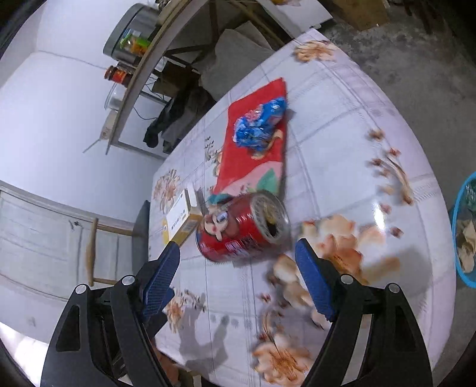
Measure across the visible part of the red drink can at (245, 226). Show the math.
Actual size ≈ 10.4 cm
Endpoints: (198, 245), (285, 210)
Apparent size = √((285 - 198)² + (245 - 210)²) = 94 px
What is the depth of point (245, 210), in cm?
16.5
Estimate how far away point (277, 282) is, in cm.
18.5
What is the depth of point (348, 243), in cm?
13.9
